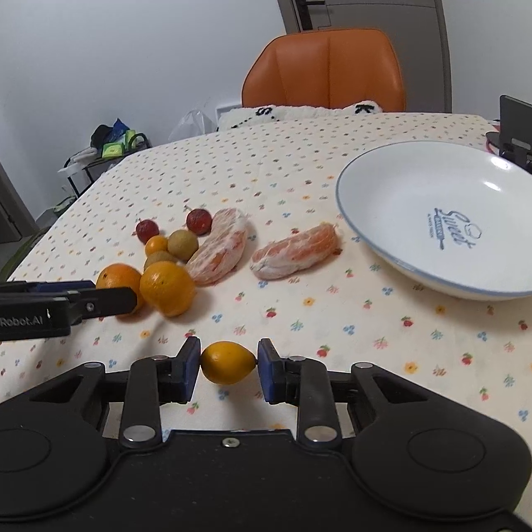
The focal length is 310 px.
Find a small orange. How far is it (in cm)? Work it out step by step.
Location: (167, 287)
Edges: (145, 269), (190, 305)
Size in pixels = √((190 − 145)² + (305 − 269)²) = 58 px
Real size ≈ 4.0 cm
Distance from the camera = focal length × real size / size in pixels = 310 × 4.0 / 58 = 21.4 cm
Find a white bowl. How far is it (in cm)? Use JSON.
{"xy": [460, 220], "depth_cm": 20.3}
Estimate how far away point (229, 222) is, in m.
0.258
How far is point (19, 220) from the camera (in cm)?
231.9
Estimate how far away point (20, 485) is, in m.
0.034
